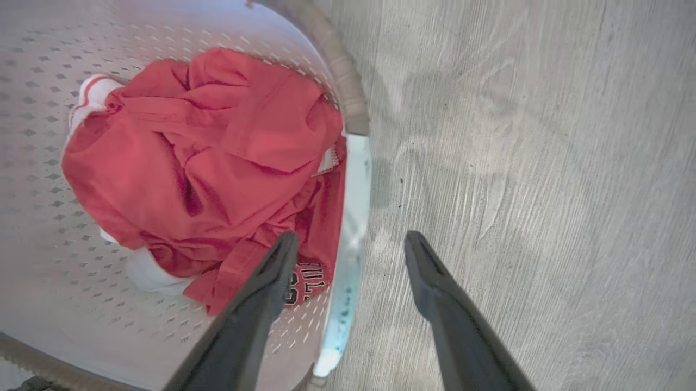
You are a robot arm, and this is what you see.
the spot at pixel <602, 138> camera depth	247 millimeters
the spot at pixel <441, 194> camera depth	274 millimeters
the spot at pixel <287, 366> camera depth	184 millimeters
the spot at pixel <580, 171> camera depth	254 millimeters
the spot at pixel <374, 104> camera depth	268 millimeters
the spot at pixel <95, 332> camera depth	198 millimeters
